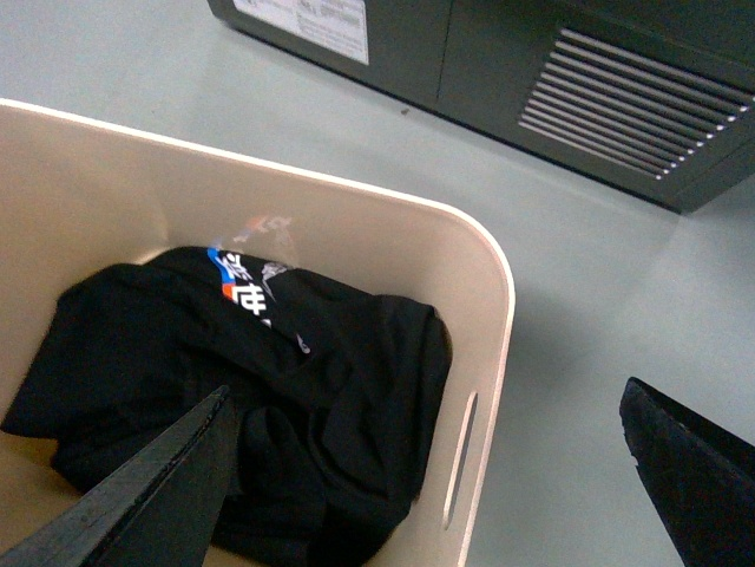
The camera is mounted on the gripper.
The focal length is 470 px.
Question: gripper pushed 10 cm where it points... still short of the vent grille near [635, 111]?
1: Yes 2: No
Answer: 1

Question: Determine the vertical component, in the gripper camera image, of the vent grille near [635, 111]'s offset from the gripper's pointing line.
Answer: Up 0.3 cm.

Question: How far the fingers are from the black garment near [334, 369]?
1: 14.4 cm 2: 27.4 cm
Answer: 2

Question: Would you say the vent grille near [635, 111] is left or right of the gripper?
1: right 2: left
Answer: 1

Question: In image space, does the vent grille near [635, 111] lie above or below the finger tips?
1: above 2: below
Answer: 1

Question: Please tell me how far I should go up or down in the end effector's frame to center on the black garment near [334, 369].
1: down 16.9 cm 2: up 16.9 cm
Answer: 1

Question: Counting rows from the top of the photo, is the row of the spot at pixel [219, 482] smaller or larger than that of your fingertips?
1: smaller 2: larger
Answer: 2

